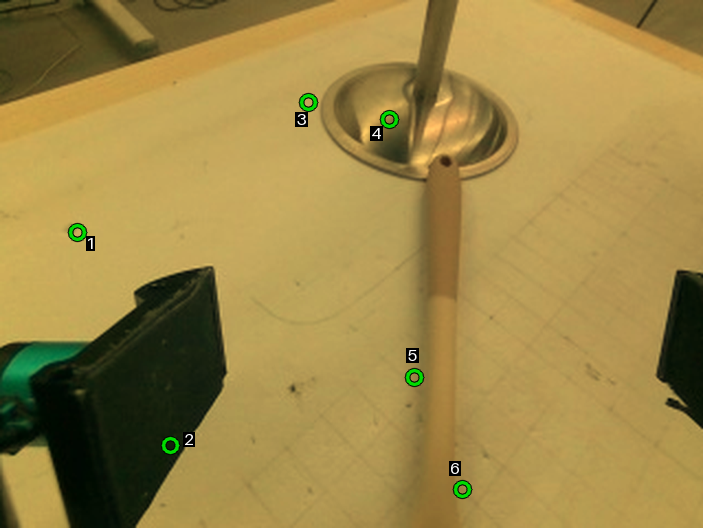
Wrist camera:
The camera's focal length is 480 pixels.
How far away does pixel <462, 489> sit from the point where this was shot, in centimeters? The picture puts pixel <462, 489> at a depth of 19.3 cm.
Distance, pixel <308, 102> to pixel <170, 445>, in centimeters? Straight-line distance, pixel <308, 102> to pixel <170, 445>: 32.8 cm.
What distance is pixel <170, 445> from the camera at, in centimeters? Seen from the camera, pixel <170, 445> lies at a depth of 6.8 cm.
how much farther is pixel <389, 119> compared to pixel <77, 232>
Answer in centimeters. In this image, pixel <389, 119> is behind pixel <77, 232> by roughly 7.3 cm.
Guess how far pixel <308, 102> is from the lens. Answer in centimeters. Measured from the camera, pixel <308, 102> is 36.2 cm away.
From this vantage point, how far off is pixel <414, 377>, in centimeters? The range from the camera to pixel <414, 377> is 22.4 cm.
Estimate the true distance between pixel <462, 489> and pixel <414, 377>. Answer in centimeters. A straight line from pixel <462, 489> to pixel <414, 377> would be 5.3 cm long.
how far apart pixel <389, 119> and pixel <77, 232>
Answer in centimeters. The actual distance between pixel <389, 119> and pixel <77, 232> is close to 20.9 cm.
